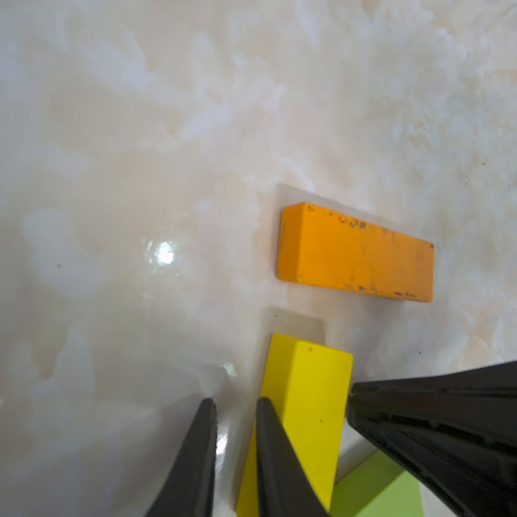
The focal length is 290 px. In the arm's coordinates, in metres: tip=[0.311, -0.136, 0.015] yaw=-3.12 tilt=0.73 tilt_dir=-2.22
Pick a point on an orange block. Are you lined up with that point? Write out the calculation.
Orange block: pixel (356, 253)
Going straight down, the gripper lands at: (228, 408)
Error right in the image ≈ 0.050 m
Error up in the image ≈ 0.052 m
Image right, in the arm's axes = (cos(yaw), sin(yaw)) = (cos(-3.12), sin(-3.12)) = (-1.000, -0.022)
Image up, in the arm's axes = (-sin(yaw), cos(yaw)) = (0.022, -1.000)
Move = error right × image right + error up × image up = 0.050 × (-1.000, -0.022) + 0.052 × (0.022, -1.000) = (-0.049, -0.053) m
New position = tip + move = (0.311, -0.136) + (-0.049, -0.053) = (0.262, -0.189) m
Distance to move = √((-0.049)² + (-0.053)²) = 0.072 m
Lined up (within 0.02 m)? 0.072 ≥ 0.02, so no
